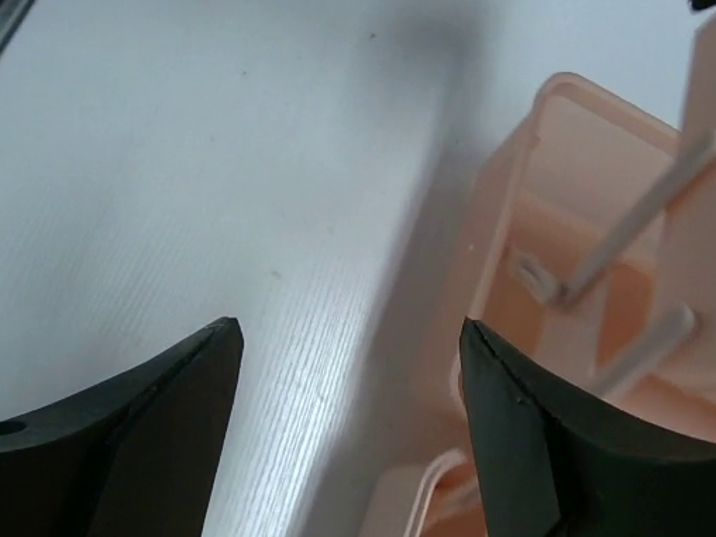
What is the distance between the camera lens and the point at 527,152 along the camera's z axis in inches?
12.24

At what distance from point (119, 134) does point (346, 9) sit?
19.4 cm

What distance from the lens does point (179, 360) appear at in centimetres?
11.1

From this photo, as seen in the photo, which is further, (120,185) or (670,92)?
(670,92)

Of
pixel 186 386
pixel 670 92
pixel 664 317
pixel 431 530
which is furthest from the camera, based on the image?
pixel 670 92

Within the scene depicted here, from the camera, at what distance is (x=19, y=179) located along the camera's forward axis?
12.91 inches

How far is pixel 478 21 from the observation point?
0.453 metres

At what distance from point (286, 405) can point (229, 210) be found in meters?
0.129

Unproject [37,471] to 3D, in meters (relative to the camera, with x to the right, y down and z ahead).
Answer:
(-0.036, 0.023, 0.062)

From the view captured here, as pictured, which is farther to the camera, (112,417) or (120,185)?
(120,185)

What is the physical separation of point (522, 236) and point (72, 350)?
0.310 metres

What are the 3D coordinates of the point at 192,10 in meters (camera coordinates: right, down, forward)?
(-0.115, -0.179, 0.384)

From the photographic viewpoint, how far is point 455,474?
0.818 feet

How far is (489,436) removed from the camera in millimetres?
115

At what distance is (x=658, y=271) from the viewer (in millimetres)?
196

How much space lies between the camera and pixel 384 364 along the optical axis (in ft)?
1.190

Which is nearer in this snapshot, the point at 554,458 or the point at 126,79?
the point at 554,458

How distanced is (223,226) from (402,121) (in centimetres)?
15.4

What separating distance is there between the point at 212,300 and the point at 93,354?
0.072 m

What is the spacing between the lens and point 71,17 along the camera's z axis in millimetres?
359

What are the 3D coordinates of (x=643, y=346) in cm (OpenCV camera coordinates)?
(9.7, 2.6, 18.3)

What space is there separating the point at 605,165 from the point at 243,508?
0.321 meters

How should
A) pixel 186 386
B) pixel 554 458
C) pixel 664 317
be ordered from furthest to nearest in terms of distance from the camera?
pixel 664 317 → pixel 186 386 → pixel 554 458
